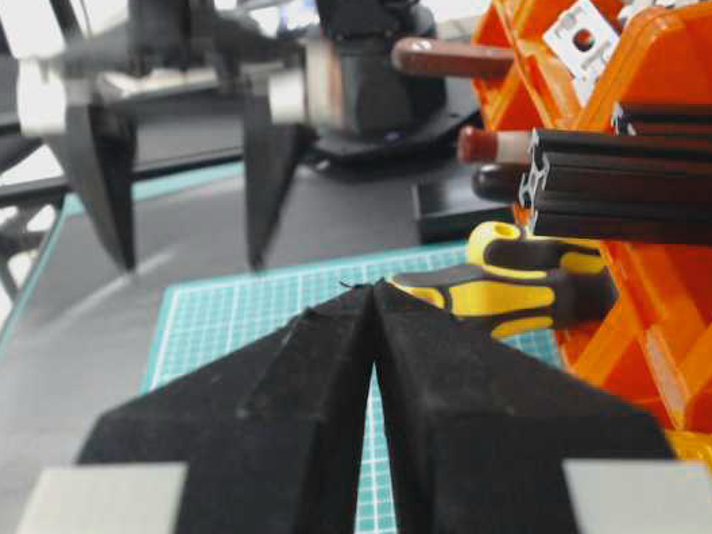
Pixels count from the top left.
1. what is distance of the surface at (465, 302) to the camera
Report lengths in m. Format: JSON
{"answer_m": 0.304}
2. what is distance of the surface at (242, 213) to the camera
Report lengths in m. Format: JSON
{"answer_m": 0.694}
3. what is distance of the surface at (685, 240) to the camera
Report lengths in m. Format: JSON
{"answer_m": 0.199}
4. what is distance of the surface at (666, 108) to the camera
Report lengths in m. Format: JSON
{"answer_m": 0.219}
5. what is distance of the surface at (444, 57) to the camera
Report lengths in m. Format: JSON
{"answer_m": 0.489}
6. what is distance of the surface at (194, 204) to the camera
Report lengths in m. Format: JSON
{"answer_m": 0.717}
